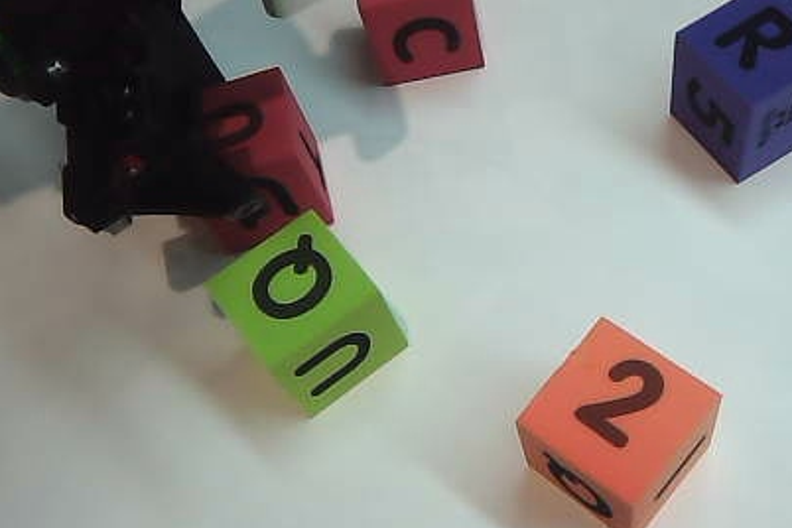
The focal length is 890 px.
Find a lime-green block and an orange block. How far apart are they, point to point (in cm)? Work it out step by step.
Lime-green block: at (300, 300), depth ~ 33.9 cm
Orange block: at (615, 428), depth ~ 30.1 cm
Offset across the image ~ 12.3 cm
Depth offset = 33.9 - 30.1 = 3.8 cm
Total distance = sqrt(offset across the image**2 + depth offset**2) = sqrt(12.3**2 + 3.8**2) = 12.9 cm
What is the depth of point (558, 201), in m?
0.404
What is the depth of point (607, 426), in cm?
30.2
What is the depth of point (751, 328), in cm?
36.5
